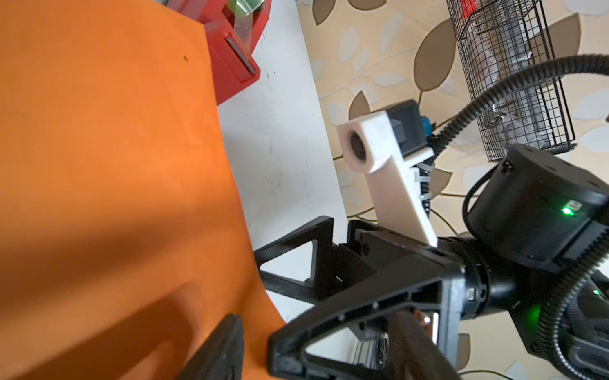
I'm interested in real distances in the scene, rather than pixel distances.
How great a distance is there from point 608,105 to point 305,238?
653 mm

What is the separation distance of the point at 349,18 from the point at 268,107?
0.420 meters

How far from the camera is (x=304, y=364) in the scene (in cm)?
12.2

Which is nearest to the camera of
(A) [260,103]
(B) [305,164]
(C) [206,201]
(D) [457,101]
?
(C) [206,201]

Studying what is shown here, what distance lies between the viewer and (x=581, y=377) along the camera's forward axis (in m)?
0.163

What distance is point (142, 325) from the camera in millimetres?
88

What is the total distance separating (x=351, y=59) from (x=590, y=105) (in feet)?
1.592

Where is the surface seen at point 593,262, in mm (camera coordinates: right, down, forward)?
(170, 40, 153)

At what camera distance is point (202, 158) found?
11.1 centimetres

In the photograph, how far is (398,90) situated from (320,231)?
507 millimetres

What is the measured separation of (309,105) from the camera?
0.539m

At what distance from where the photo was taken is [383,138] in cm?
15.5

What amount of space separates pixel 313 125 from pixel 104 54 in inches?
18.37

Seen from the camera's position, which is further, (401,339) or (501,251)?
(501,251)

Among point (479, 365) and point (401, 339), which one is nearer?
point (401, 339)

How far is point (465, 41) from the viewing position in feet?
1.602

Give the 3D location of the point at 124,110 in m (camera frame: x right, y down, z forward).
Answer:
(-0.054, -0.023, 0.084)

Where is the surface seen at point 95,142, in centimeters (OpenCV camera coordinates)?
(-5.6, -1.2, 7.6)

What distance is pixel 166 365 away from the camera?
0.093m

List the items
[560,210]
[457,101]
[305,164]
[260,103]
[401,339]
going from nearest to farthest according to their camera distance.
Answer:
[401,339] → [560,210] → [260,103] → [305,164] → [457,101]

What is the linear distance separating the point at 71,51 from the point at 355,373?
0.488 feet

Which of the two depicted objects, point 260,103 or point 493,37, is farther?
point 493,37

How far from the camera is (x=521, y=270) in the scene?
0.193m
